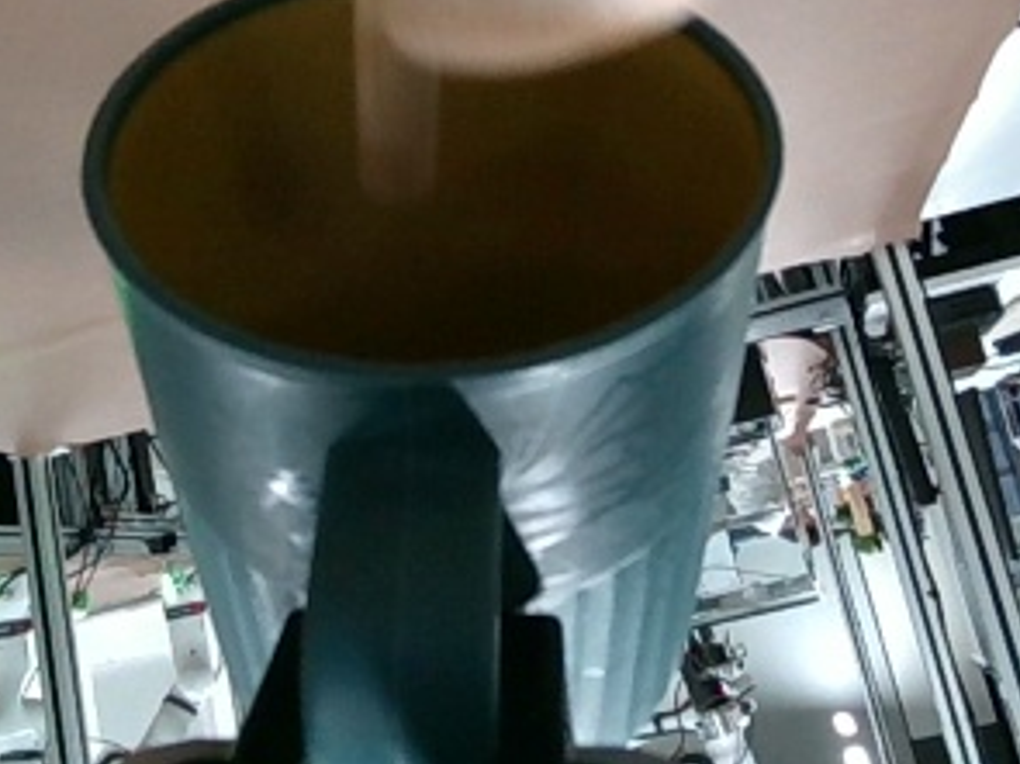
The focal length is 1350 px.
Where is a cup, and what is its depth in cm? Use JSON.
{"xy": [444, 406], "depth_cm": 13.5}
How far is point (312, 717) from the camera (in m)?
0.12
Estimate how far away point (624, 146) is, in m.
0.19
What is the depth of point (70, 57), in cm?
72.1
